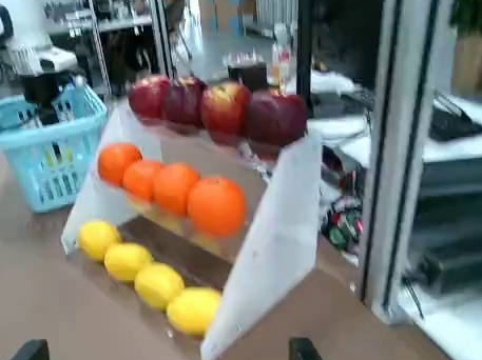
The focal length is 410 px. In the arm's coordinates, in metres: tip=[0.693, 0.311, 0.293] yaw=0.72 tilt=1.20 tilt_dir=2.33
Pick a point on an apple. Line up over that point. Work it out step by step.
Apple: at (226, 100)
Going straight down, the gripper lands: below the image
Offset right in the image ≈ 0.046 m
Offset up in the image ≈ 0.403 m
Image right, in the arm's axes = (cos(yaw), sin(yaw)) = (cos(0.72), sin(0.72)) = (0.752, 0.659)
Image up, in the arm's axes = (-sin(yaw), cos(yaw)) = (-0.659, 0.752)
Move = offset right * image right + offset up * image up = 0.046 * (0.752, 0.659) + 0.403 * (-0.659, 0.752) = (-0.231, 0.333) m
New position = tip + move = (0.693, 0.311) + (-0.231, 0.333) = (0.462, 0.644) m
Length of the move = sqrt((-0.231)^2 + 0.333^2) = 0.405 m
Lined up before moving (within 0.02 m)? 0.405 >= 0.02, so no
